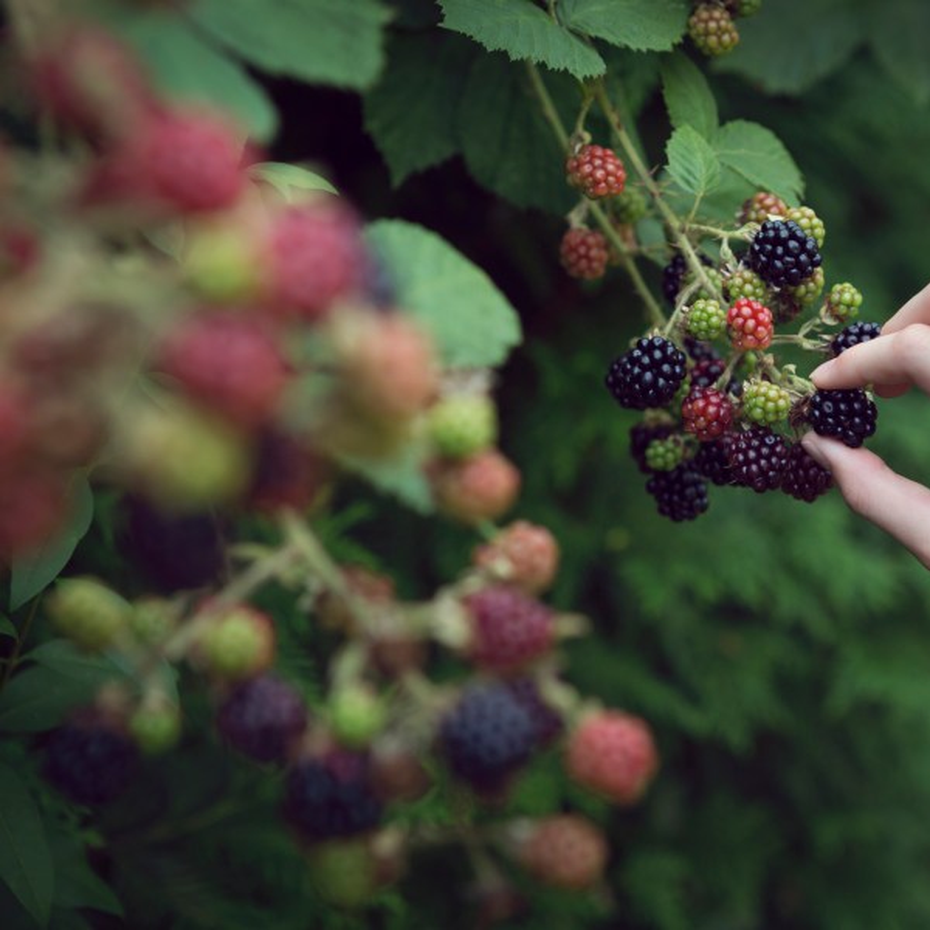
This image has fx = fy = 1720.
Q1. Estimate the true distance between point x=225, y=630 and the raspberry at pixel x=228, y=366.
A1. 6.8 cm

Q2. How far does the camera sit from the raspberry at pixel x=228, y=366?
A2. 25.8 cm

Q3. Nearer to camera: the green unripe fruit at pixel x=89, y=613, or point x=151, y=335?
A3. Point x=151, y=335

